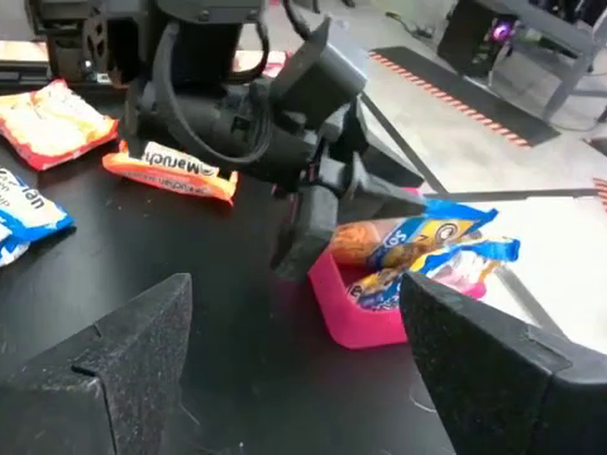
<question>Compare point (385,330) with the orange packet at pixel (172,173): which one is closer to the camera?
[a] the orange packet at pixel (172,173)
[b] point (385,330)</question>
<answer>[b]</answer>
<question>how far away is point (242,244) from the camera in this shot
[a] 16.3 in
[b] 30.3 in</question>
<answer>[a]</answer>
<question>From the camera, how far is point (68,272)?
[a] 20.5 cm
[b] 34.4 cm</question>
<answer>[b]</answer>
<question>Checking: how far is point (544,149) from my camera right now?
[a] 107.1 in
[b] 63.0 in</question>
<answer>[a]</answer>
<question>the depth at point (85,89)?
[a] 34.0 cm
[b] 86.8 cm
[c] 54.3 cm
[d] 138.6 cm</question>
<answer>[c]</answer>
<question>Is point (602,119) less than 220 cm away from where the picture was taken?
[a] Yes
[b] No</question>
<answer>[b]</answer>
